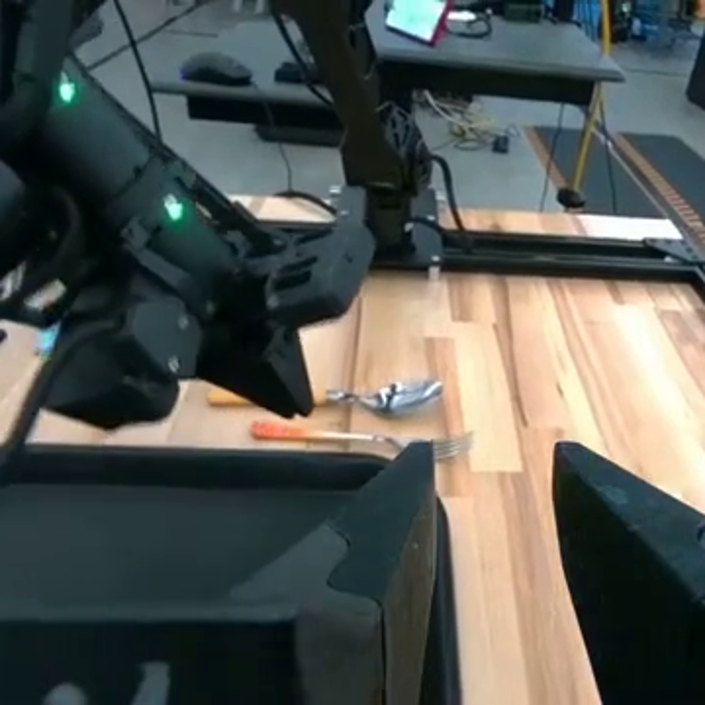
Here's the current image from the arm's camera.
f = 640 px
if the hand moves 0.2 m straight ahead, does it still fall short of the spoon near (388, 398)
Yes

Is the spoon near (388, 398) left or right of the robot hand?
left

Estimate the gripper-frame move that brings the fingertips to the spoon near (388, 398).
Left 0.056 m; down 0.160 m; forward 0.385 m

